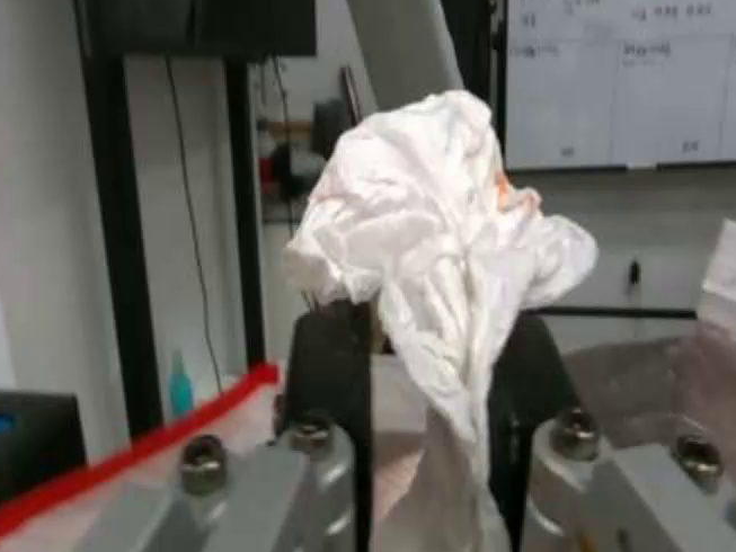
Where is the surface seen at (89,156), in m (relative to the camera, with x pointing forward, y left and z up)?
(0.846, 0.428, 0.138)

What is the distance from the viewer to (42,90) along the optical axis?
0.749 metres

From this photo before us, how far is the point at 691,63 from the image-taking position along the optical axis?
228.0 centimetres

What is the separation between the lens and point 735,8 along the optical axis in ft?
7.270

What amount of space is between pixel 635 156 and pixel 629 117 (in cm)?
12.6

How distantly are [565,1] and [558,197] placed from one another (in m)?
0.662

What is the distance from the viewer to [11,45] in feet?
2.291

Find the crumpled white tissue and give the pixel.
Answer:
[439,231]

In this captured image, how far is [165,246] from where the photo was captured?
106.4cm

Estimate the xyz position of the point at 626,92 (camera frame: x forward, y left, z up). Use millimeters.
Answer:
(2324, -1083, 575)

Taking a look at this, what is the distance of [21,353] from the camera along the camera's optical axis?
2.396ft

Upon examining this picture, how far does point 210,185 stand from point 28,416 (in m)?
0.674

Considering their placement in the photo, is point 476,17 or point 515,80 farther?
point 515,80

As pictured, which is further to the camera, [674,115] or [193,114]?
[674,115]

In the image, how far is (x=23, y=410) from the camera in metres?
0.655

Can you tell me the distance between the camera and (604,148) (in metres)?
2.374

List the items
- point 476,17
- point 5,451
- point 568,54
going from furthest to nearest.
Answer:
1. point 568,54
2. point 476,17
3. point 5,451

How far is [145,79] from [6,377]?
457mm
